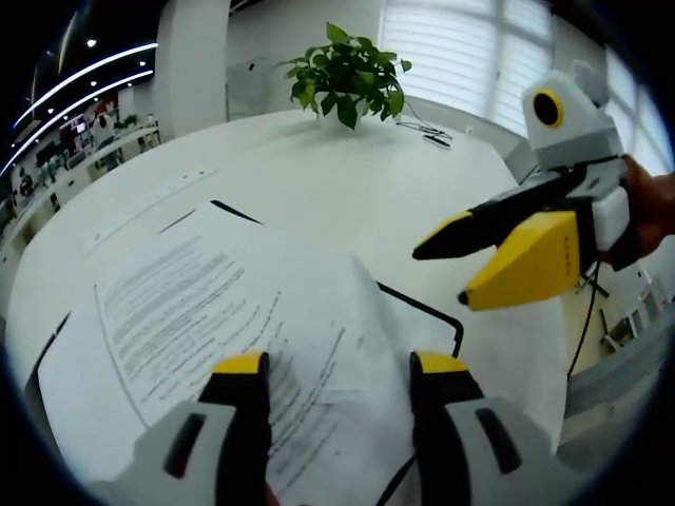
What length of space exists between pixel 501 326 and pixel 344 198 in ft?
0.773

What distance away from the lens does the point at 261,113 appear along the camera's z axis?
8.187 ft

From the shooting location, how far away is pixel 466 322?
0.512 feet

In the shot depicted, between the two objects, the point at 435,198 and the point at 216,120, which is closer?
the point at 435,198

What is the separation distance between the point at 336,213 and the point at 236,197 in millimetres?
140

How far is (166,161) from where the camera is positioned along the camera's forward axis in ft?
1.359

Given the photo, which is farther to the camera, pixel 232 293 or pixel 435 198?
pixel 435 198

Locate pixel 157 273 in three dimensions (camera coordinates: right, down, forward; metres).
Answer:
(-0.167, 0.019, 0.153)

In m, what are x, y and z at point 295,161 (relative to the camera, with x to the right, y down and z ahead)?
(-0.081, -0.168, 0.382)

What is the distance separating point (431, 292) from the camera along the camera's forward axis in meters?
0.178

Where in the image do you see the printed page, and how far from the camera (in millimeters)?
[211,296], 146 millimeters

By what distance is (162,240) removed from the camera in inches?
7.33

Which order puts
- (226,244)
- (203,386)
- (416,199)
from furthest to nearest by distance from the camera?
(416,199), (226,244), (203,386)

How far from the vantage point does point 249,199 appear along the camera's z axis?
0.268m

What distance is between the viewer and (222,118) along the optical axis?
2.169m

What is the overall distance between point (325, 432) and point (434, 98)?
7.741 feet

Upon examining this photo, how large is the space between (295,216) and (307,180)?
0.100m

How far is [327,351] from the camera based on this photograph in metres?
0.126
